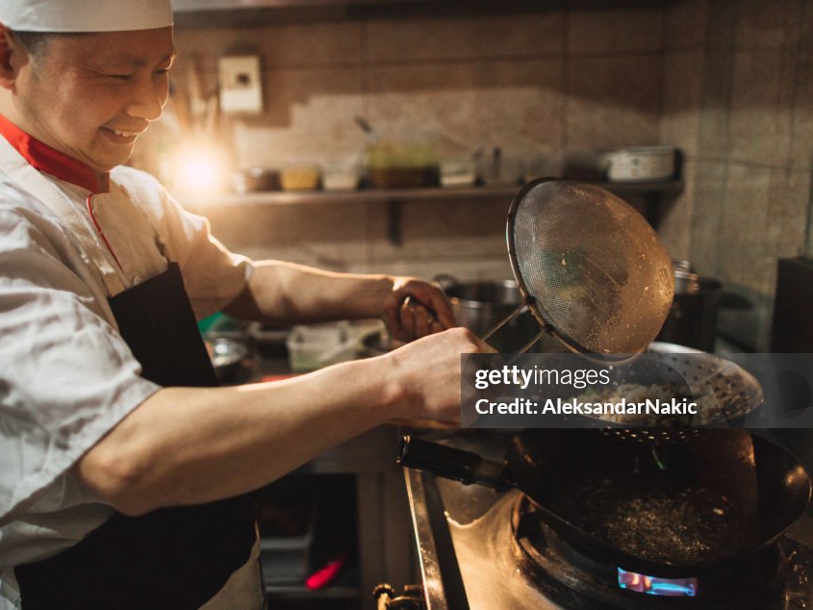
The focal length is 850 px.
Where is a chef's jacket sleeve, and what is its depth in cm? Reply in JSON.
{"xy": [4, 353], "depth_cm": 79.9}
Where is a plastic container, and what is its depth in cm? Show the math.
Location: (320, 345)
Edges: (289, 352), (357, 338)
Size in pixels = sqrt((357 - 289)^2 + (352 - 338)^2) = 69 px
True size ≈ 14.2 cm
Depth = focal length * true size / size in pixels = 850 * 14.2 / 69 = 174.9 cm
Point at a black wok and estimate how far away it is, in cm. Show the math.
Location: (642, 492)
Edges: (399, 459), (801, 513)
Size in pixels = sqrt((801 - 399)^2 + (513 - 459)^2) = 406 px
True size ≈ 54.7 cm
Depth = focal length * true size / size in pixels = 850 * 54.7 / 406 = 114.5 cm
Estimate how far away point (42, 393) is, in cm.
79.4
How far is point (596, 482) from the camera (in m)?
1.221
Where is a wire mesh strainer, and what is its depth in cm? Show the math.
Location: (587, 267)
Edges: (524, 187), (647, 346)
Size in pixels = sqrt((647 - 524)^2 + (346 - 187)^2) = 201 px
True size ≈ 24.8 cm
Depth = focal length * true size / size in pixels = 850 * 24.8 / 201 = 104.9 cm
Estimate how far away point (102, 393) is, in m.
0.795
